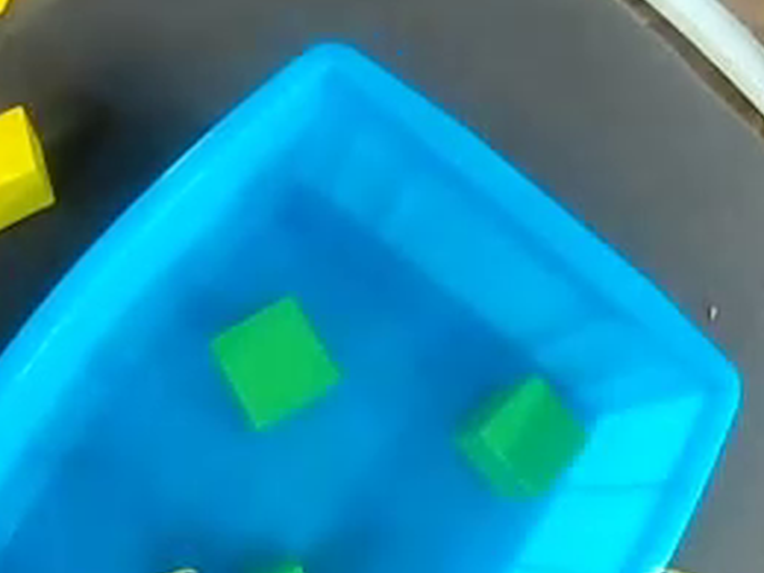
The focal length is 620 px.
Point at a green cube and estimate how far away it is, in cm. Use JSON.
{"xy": [271, 357], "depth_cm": 17.3}
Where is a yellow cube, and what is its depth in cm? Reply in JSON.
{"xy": [4, 180], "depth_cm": 16.2}
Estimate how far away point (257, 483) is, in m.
0.193
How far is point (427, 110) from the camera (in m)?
0.167
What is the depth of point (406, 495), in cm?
20.7
